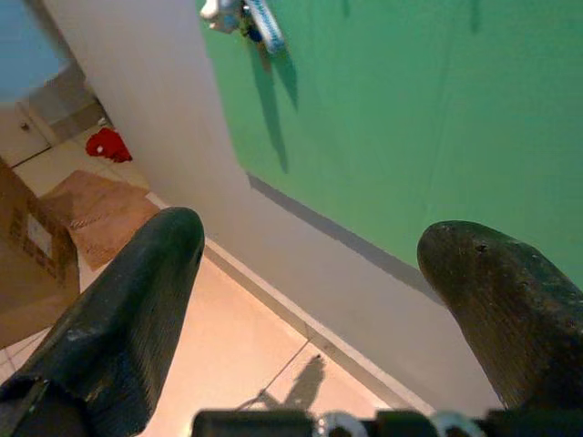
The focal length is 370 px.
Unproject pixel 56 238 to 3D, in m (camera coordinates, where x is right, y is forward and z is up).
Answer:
(-0.665, 1.048, -0.071)

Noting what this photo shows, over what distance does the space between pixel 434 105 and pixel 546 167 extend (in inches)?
3.16

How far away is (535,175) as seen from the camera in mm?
232

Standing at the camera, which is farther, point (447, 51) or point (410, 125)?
point (410, 125)

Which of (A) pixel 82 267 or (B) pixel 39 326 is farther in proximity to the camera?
(A) pixel 82 267

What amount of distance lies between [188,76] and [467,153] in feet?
1.250

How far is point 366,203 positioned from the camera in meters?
0.377

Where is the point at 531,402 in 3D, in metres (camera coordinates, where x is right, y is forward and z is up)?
(0.044, 0.065, -0.034)

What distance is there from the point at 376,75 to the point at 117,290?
258mm

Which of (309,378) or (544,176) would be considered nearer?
(544,176)

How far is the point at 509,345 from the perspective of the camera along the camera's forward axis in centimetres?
7.0

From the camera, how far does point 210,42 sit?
1.304ft

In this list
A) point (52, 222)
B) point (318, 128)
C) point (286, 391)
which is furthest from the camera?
point (52, 222)

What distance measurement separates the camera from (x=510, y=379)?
71 millimetres

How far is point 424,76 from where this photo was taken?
24.6 centimetres

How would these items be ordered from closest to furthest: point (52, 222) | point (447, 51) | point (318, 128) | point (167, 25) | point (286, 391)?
point (447, 51)
point (318, 128)
point (167, 25)
point (286, 391)
point (52, 222)

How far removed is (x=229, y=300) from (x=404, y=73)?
78.2 centimetres

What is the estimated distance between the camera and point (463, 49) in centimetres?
21.8

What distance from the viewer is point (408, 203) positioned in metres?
0.332

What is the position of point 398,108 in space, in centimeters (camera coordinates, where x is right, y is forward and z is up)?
(8.4, 27.7, 8.0)

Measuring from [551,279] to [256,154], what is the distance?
1.428 ft

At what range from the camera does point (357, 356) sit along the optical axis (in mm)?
720

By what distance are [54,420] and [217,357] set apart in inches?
33.81
